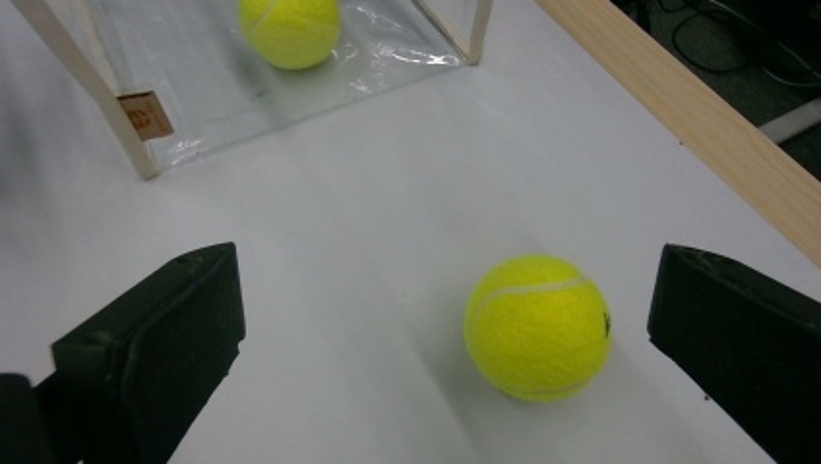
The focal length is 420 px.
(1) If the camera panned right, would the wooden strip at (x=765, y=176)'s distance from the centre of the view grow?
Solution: No
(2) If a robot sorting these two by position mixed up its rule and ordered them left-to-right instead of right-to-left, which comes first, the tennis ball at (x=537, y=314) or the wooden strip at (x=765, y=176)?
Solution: The tennis ball
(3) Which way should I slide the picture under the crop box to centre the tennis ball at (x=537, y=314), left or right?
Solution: Left
